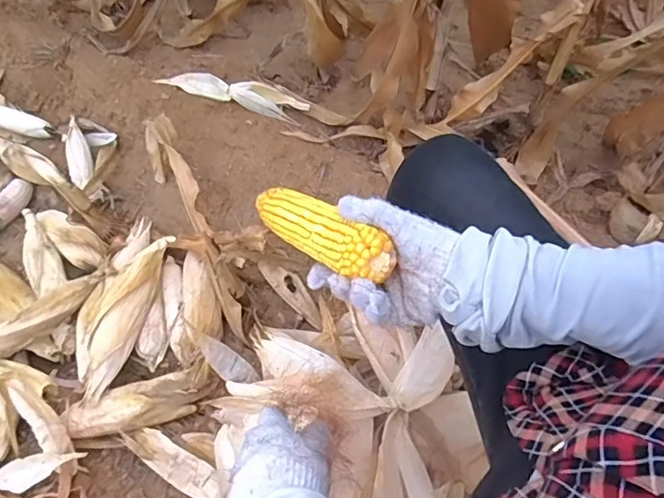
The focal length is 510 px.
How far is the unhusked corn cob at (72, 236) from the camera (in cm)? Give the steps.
Edges: (44, 211), (100, 267)
True size ≈ 15.7 cm
Size in the image = √((100 − 44)² + (267 − 211)²) = 79 px
Distance = focal length × true size / size in the image = 510 × 15.7 / 79 = 101.4 cm
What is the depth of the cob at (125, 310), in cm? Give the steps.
Edges: (164, 237), (87, 403)
True size ≈ 32.6 cm
Size in the image = √((164 − 87)² + (403 − 237)²) = 183 px
Distance = focal length × true size / size in the image = 510 × 32.6 / 183 = 90.9 cm
